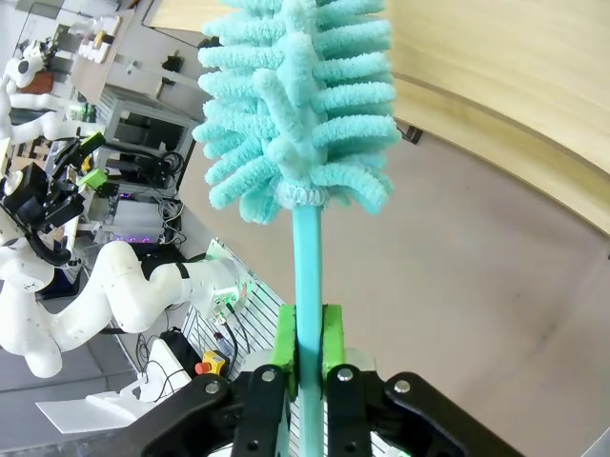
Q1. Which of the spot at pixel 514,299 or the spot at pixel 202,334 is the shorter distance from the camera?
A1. spot at pixel 514,299

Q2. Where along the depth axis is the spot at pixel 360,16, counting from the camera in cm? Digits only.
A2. 9.8

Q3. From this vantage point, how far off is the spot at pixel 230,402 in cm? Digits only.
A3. 9.2

